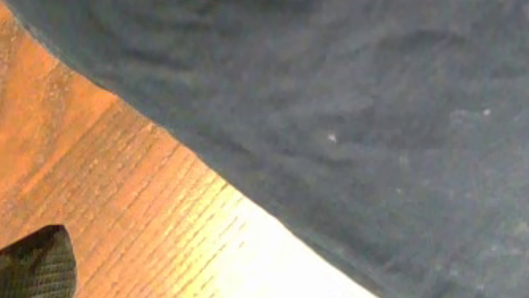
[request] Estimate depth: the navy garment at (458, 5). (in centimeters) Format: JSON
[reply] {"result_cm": 18.0}
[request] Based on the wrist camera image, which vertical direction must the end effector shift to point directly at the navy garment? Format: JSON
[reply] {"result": "up"}
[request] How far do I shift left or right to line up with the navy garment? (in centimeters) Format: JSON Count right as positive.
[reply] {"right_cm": 4.7}
